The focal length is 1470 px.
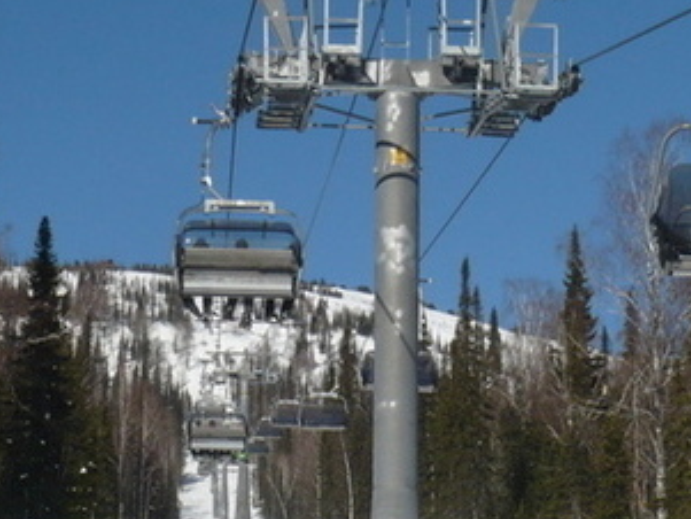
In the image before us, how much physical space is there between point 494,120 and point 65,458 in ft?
82.5

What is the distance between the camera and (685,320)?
134 ft

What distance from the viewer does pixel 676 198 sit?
13.4m

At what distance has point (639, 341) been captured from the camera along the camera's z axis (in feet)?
141

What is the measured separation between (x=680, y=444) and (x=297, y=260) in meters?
18.5

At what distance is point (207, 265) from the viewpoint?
774 inches

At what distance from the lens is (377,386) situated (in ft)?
56.0

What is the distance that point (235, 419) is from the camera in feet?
165

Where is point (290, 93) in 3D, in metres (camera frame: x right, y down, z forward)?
(-0.63, -1.90, 17.22)

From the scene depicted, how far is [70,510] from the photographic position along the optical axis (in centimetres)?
4067

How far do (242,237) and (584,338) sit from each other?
2006 inches

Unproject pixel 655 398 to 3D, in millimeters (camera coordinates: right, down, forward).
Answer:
(8517, 3815, 40097)

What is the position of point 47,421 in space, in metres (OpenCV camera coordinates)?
(-7.71, 4.18, 37.80)

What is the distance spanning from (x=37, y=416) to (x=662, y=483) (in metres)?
16.7

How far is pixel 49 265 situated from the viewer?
4290cm

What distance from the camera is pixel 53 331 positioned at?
4043 centimetres
